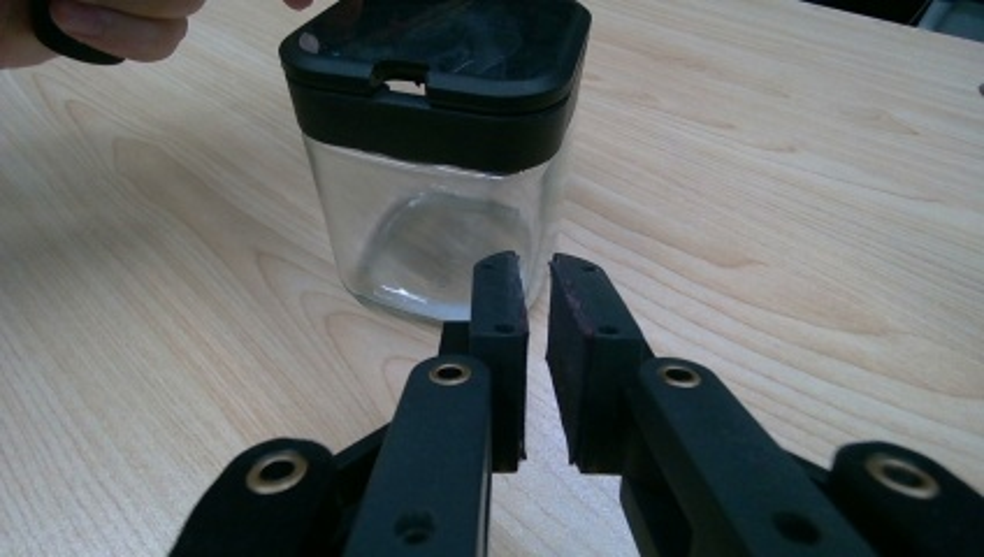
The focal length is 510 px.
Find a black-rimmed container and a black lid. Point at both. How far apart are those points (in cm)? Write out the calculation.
Black-rimmed container: at (432, 82), depth: about 11.2 cm
Black lid: at (490, 52), depth: about 12.2 cm
Offset in the image plane: about 1.7 cm
Depth offset = 12.2 - 11.2 = 1.0 cm
Distance = sqrt(offset in the image plane^2 + depth offset^2) = sqrt(1.7^2 + 1.0^2) = 2.0 cm
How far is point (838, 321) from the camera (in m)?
0.179
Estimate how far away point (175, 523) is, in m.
0.129
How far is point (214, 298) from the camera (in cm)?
18.1
